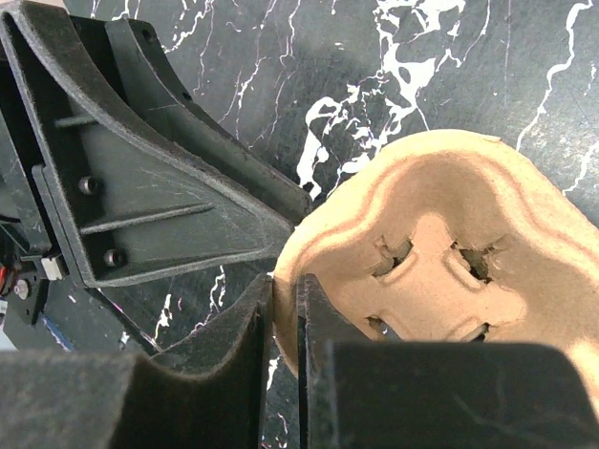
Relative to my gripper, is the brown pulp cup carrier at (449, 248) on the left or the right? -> Right.
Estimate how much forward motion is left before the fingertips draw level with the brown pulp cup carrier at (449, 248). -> Roughly 1.9 cm.
